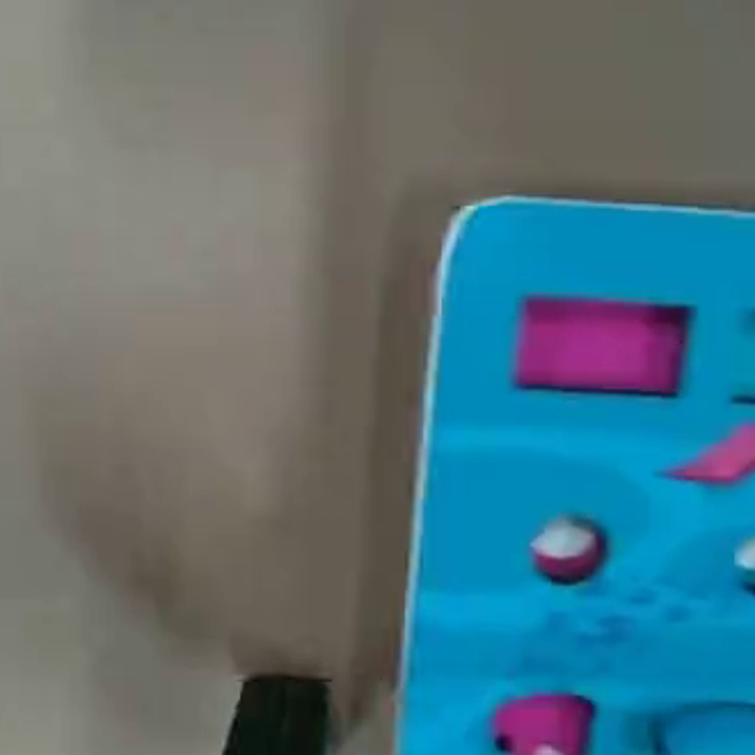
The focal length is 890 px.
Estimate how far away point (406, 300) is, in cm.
13.5
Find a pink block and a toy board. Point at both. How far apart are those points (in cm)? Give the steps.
Pink block: at (577, 344), depth ~ 13.3 cm
Toy board: at (735, 598), depth ~ 14.3 cm
Gap in the image plane ~ 4.9 cm
Depth gap = 14.3 - 13.3 = 1.0 cm
Straight-line distance = sqrt(gap in the image plane**2 + depth gap**2) = sqrt(4.9**2 + 1.0**2) = 5.0 cm
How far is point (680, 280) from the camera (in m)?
0.13
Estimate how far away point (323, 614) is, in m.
0.15
